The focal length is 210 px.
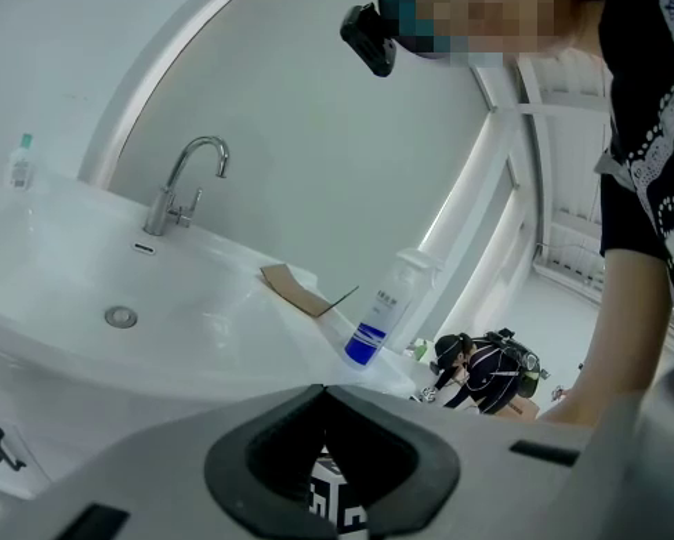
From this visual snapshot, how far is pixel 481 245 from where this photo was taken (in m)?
1.821

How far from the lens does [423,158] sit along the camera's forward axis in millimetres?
1068

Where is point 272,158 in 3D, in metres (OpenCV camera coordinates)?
(-0.228, -0.411, 0.691)

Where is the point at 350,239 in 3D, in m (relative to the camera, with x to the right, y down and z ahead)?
(0.065, -0.150, 1.016)

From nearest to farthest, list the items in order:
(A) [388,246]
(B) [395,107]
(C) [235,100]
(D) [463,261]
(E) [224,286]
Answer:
(E) [224,286], (C) [235,100], (B) [395,107], (A) [388,246], (D) [463,261]

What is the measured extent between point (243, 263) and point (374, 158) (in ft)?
2.502

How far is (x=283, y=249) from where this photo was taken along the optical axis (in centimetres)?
85.0

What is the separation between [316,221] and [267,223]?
0.708ft

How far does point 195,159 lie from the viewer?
1.821 ft

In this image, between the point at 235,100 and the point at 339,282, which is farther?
the point at 339,282

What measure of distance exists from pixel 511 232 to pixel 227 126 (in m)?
2.563

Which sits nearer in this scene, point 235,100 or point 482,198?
point 235,100

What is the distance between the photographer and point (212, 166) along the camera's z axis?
593mm

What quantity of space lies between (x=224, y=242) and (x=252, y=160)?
1.084 feet

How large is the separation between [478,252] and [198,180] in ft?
7.305

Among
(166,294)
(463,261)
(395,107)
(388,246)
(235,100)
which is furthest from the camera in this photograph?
(463,261)

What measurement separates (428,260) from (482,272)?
2.083 m

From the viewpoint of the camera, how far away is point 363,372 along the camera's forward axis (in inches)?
13.26

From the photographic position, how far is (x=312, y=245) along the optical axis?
3.012ft

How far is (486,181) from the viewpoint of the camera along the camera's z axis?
120.7 centimetres

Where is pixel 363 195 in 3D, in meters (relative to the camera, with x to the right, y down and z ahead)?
(0.129, -0.354, 0.961)

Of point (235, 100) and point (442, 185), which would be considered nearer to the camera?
point (235, 100)

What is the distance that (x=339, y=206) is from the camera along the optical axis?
0.914m
